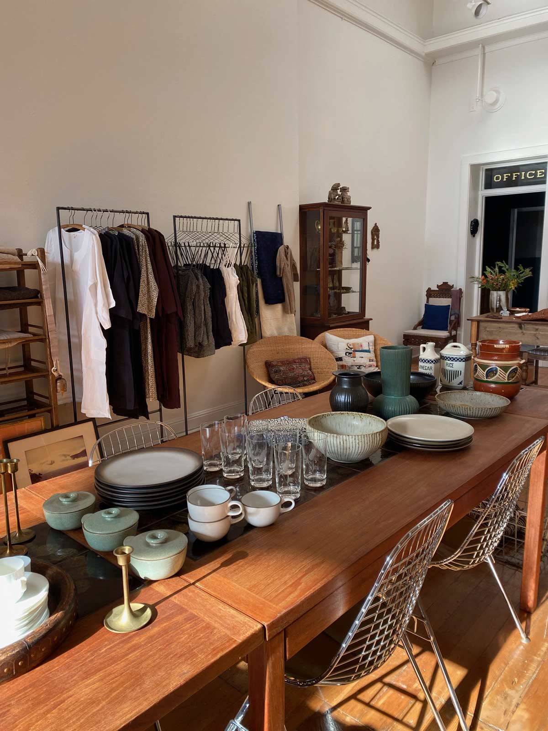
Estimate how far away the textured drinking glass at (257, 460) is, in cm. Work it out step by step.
Edge pixels: (259, 432), (259, 488)
True span ≈ 17.5 cm
Span in pixels = 488 - 432 = 56 px
Focal length ≈ 560 px
Depth = focal length · true span / span in pixels = 560 · 17.5 / 56 = 175.0 cm
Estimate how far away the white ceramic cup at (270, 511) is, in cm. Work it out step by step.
Edge pixels: (241, 504), (295, 504)
True span ≈ 14.3 cm
Span in pixels = 295 - 241 = 54 px
Depth = focal length · true span / span in pixels = 560 · 14.3 / 54 = 148.3 cm
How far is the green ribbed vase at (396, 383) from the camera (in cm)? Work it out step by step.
Edge pixels: (386, 346), (396, 416)
True span ≈ 29.3 cm
Span in pixels = √((396 - 386)² + (416 - 346)²) = 71 px
Depth = focal length · true span / span in pixels = 560 · 29.3 / 71 = 231.1 cm
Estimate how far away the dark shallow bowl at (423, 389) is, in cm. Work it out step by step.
Edge pixels: (420, 372), (420, 403)
True span ≈ 13.9 cm
Span in pixels = 403 - 372 = 31 px
Depth = focal length · true span / span in pixels = 560 · 13.9 / 31 = 251.1 cm
